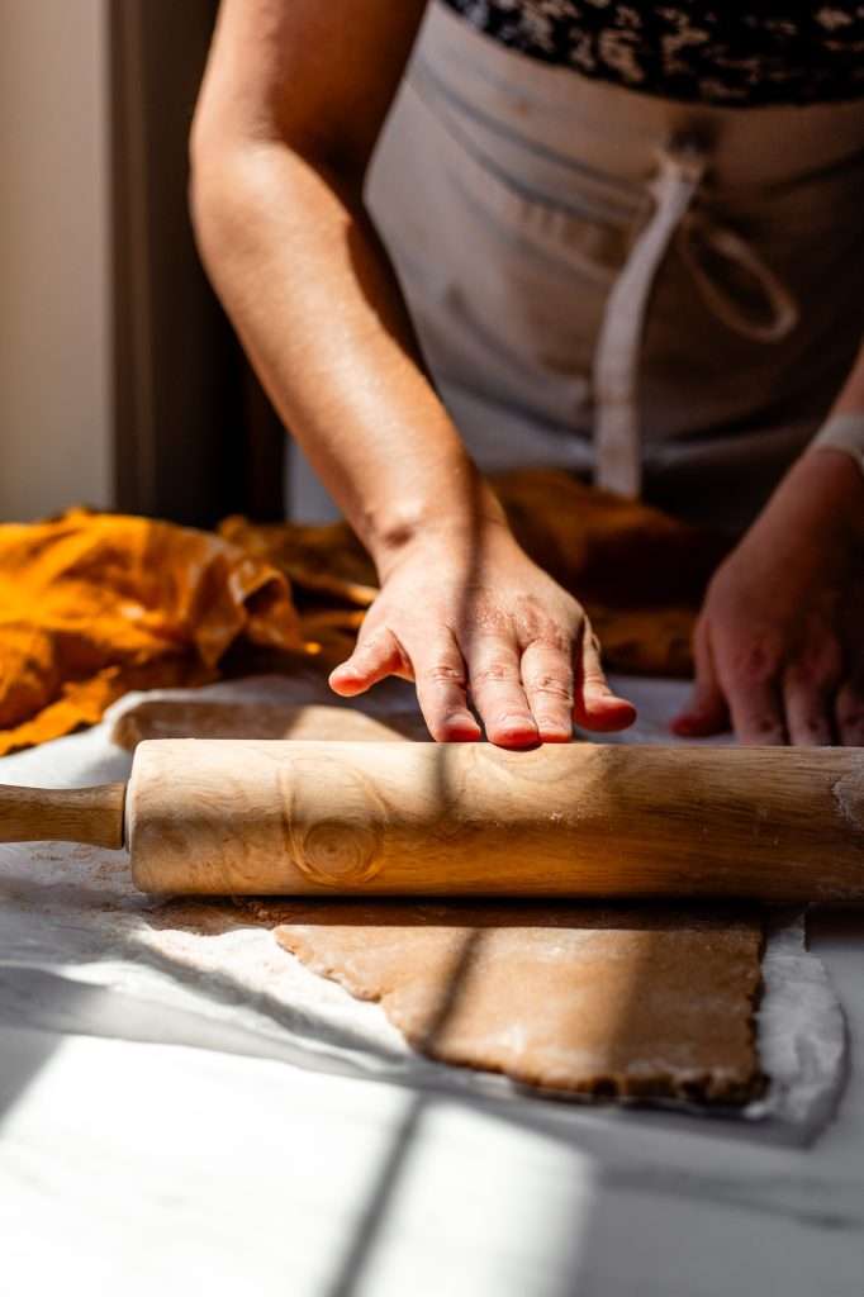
The distance between the lens and the rolled out dough at (x=520, y=959) is 0.783m.
The distance between the lens and the apron tie at (x=637, y=298) is 1.225m.
